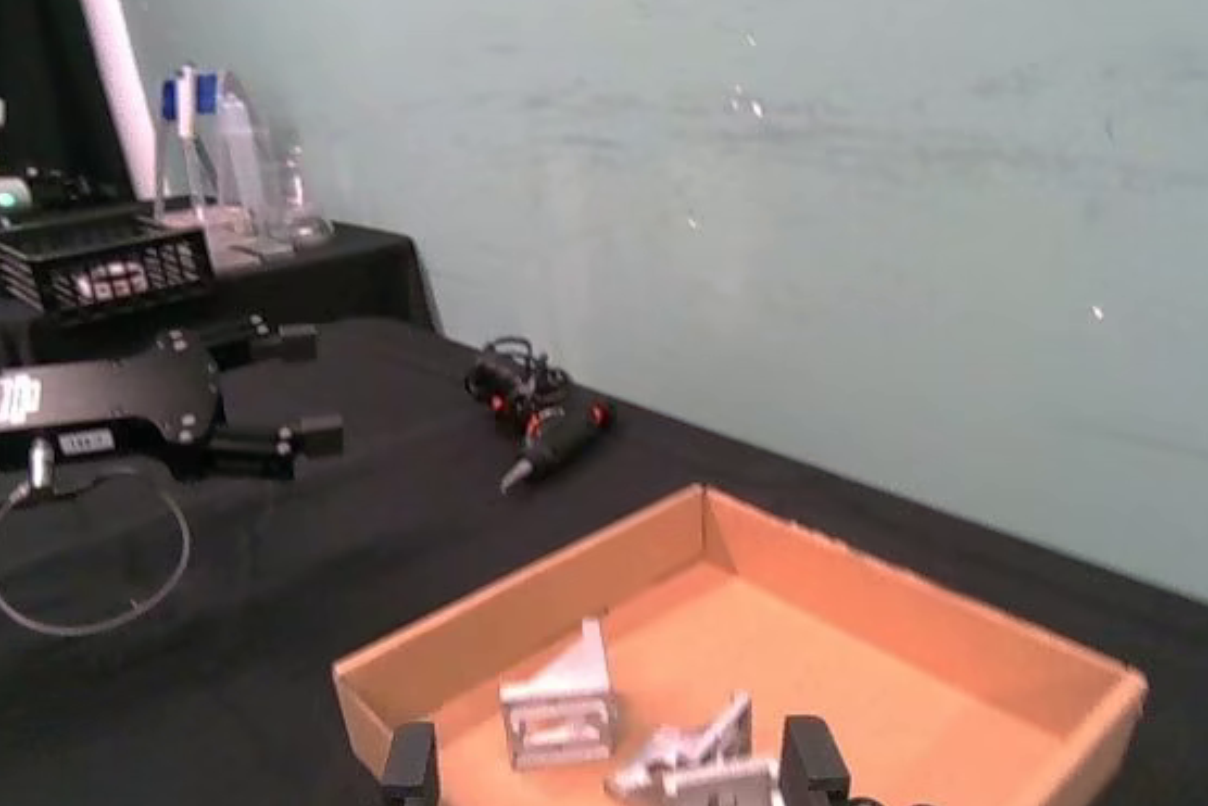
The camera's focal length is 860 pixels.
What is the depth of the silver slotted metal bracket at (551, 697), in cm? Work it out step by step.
Real span: about 4.0 cm
Opposite edges: (500, 707), (611, 686)
Apparent span = sqrt((611 - 500)^2 + (707 - 686)^2) = 113 px
Distance = focal length * real span / apparent span = 860 * 4.0 / 113 = 30.4 cm
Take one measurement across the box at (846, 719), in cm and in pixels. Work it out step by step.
Real span: about 27.0 cm
Opposite edges: (340, 700), (1131, 730)
Apparent span = sqrt((1131 - 340)^2 + (730 - 700)^2) = 792 px
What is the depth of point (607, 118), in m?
0.957
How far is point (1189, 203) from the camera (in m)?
0.557
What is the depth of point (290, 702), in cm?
36.4
